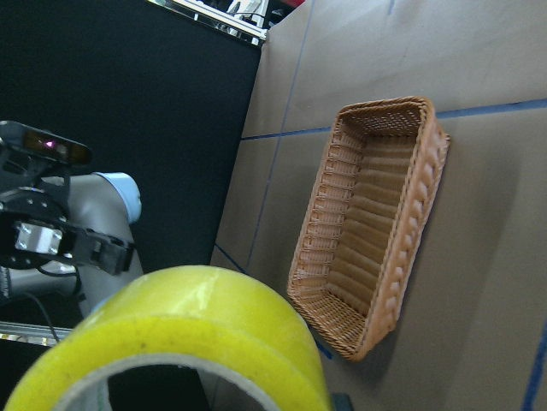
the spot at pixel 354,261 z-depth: 63 cm.
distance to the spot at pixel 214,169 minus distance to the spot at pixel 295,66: 34 cm.
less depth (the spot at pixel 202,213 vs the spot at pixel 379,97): The spot at pixel 379,97.
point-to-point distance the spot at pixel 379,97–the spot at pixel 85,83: 100 cm.
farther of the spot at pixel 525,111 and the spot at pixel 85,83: The spot at pixel 85,83.
